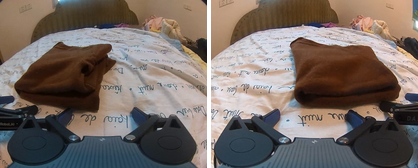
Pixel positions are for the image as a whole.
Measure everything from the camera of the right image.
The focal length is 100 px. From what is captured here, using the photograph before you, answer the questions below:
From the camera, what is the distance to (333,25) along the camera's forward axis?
1048 mm

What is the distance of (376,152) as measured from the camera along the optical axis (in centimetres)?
4.2

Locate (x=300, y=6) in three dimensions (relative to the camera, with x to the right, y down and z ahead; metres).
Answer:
(-0.191, -1.123, 1.145)

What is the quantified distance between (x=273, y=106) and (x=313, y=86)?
0.07 metres

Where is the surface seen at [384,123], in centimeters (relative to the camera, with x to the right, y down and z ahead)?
(6.5, 3.6, 7.2)

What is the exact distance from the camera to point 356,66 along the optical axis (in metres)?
0.18

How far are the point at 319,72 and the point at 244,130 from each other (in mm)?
126

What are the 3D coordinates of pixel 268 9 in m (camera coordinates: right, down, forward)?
(-0.528, -0.864, 0.852)

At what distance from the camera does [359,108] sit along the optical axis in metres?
0.15

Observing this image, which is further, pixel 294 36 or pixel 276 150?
pixel 294 36

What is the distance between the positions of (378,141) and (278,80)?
193mm

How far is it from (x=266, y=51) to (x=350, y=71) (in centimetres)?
30.7

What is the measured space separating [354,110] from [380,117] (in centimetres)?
4.8

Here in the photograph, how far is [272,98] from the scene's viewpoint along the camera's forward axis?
160 millimetres

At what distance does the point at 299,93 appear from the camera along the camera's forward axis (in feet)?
0.49

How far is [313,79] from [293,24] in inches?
54.54

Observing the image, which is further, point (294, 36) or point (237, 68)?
point (294, 36)

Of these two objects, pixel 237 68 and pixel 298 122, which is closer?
pixel 298 122

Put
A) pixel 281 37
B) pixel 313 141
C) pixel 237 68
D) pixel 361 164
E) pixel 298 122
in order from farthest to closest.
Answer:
1. pixel 281 37
2. pixel 237 68
3. pixel 298 122
4. pixel 313 141
5. pixel 361 164

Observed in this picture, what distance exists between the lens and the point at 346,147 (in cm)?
5.1

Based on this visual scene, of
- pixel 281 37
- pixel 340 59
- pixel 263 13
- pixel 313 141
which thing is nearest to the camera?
pixel 313 141

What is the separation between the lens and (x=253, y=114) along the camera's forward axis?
130mm

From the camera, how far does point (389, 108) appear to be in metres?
0.13
